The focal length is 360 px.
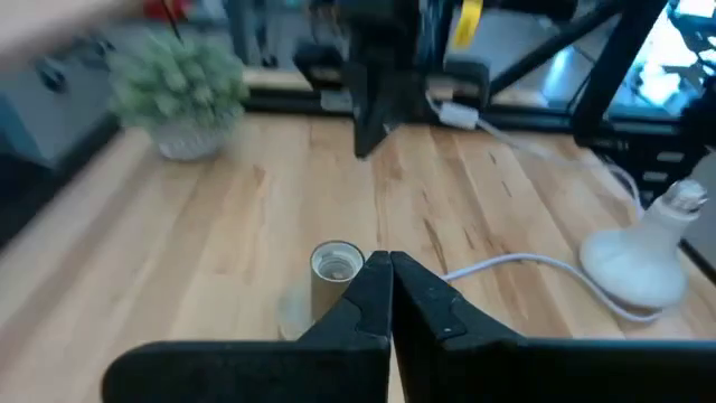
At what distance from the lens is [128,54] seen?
0.401 m

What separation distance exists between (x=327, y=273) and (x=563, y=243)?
300mm

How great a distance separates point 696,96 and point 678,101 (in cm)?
2.4

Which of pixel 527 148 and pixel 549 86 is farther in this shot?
pixel 549 86

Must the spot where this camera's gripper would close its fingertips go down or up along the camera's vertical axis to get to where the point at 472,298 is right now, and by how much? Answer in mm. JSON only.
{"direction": "down", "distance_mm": 71}

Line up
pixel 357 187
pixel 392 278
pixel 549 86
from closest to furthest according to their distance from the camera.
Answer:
pixel 392 278 < pixel 357 187 < pixel 549 86

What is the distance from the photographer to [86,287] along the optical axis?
0.324 m

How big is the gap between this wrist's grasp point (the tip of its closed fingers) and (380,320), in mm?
46

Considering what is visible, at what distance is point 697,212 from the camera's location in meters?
0.313

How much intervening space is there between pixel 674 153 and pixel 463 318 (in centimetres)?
78.5

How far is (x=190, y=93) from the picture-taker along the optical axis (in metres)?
0.406

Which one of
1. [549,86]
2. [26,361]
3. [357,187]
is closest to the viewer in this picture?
[26,361]

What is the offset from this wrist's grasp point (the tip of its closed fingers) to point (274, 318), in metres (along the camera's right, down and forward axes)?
(-0.086, 0.080, 0.206)

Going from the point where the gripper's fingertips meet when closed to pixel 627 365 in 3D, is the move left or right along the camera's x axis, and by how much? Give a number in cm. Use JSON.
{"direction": "right", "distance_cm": 1.6}

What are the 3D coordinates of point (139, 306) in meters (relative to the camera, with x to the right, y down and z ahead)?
(-0.194, 0.088, 0.313)

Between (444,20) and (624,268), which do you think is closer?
(444,20)

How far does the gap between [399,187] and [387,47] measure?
0.196 metres

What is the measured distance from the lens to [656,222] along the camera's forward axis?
12.97 inches

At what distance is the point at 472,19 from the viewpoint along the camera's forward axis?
268mm

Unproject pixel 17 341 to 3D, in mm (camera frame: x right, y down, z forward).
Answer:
(-270, 108, 282)

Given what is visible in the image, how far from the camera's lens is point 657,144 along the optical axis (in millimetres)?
621

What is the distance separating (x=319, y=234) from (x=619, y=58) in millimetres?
524

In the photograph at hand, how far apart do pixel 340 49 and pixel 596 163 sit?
452 mm

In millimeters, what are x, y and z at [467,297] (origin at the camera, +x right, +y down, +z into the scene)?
(102, 89, 348)

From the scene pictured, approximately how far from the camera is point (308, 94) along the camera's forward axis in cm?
61.6

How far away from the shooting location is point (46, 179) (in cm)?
40.4

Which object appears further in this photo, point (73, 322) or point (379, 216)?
point (379, 216)
